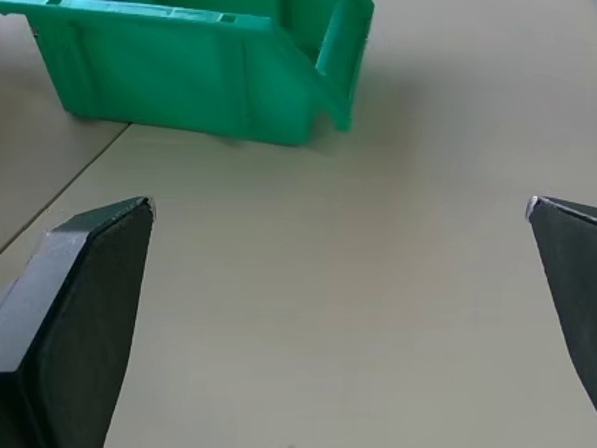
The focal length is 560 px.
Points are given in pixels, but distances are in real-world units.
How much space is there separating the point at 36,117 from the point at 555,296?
12.09 inches

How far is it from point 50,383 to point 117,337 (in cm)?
2.0

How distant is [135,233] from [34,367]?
0.113ft

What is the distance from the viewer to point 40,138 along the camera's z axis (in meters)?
0.308

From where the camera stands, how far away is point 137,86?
0.947 feet

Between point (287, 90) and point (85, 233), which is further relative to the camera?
point (287, 90)

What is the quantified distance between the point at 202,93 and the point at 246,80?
0.028 meters

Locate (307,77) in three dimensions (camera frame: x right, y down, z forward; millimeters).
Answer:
(4, -69, 258)

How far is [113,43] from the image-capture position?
0.882 ft

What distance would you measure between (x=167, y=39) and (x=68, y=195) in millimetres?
93

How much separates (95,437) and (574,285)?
0.244ft

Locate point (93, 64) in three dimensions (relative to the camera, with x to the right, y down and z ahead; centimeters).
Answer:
(-10.6, -8.2, 28.3)

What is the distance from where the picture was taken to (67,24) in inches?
10.46

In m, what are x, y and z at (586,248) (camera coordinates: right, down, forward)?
(0.044, 0.004, 0.085)

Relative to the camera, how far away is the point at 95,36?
0.268 metres

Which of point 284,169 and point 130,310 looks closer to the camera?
point 130,310

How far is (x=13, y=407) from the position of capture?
6.1 cm

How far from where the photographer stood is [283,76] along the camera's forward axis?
0.262 meters

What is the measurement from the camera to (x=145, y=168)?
0.291 m

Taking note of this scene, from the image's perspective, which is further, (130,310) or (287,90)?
(287,90)

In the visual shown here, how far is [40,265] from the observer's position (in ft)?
0.236
